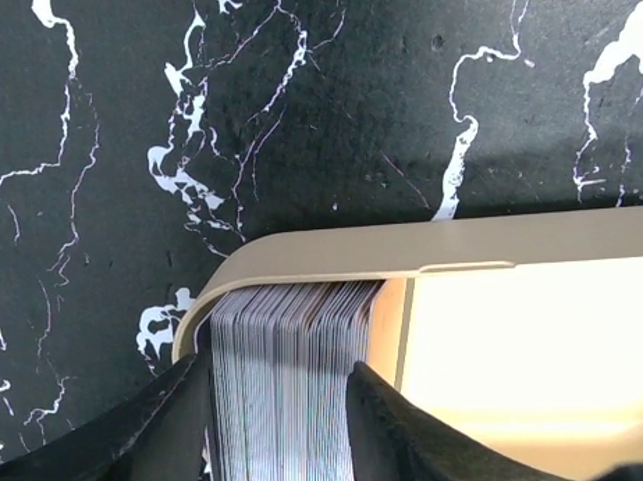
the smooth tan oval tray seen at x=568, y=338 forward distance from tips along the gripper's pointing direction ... 3.3 cm
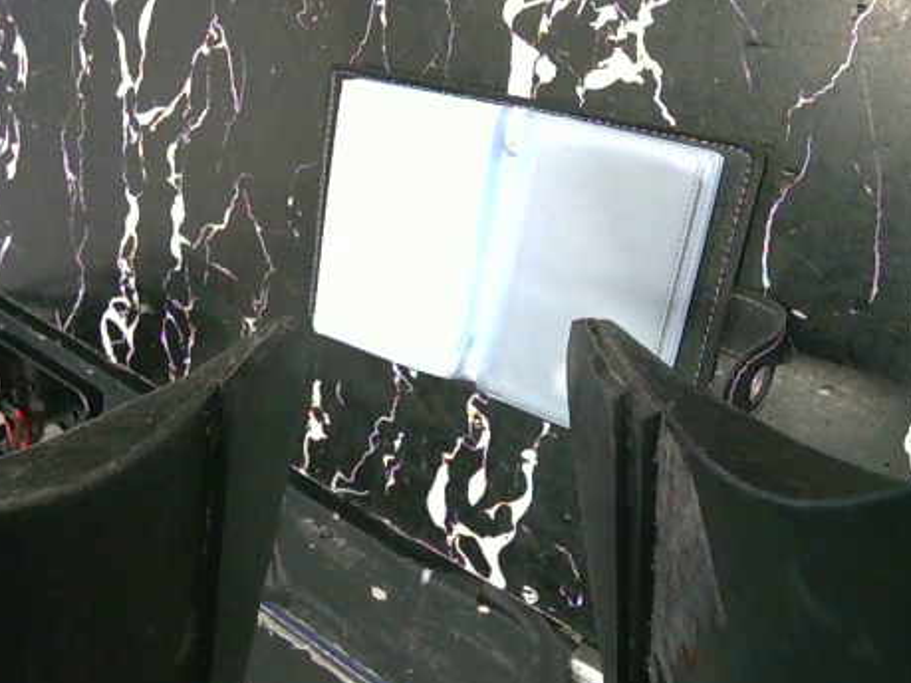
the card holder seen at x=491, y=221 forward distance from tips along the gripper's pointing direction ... 9.0 cm
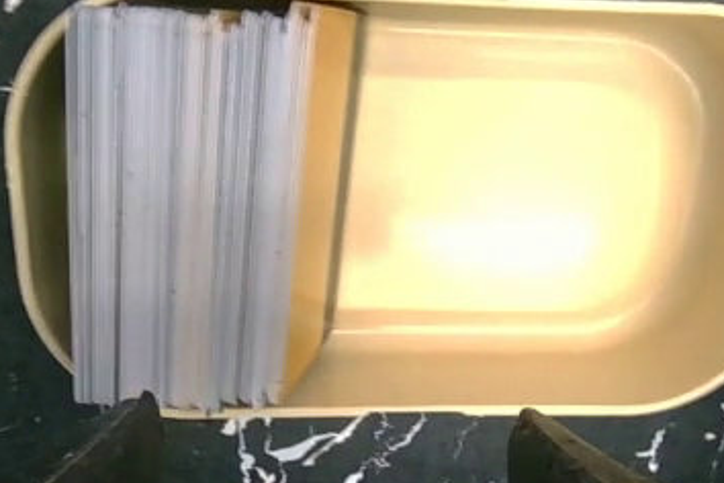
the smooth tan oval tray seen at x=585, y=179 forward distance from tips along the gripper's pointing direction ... 9.5 cm
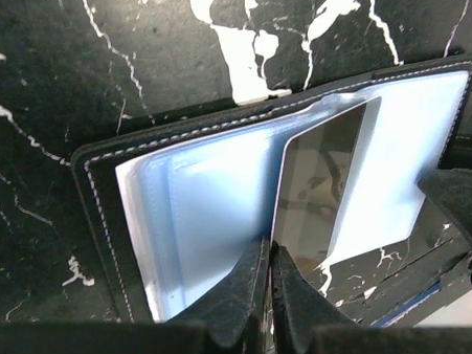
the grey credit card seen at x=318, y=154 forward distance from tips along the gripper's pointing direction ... 2.4 cm
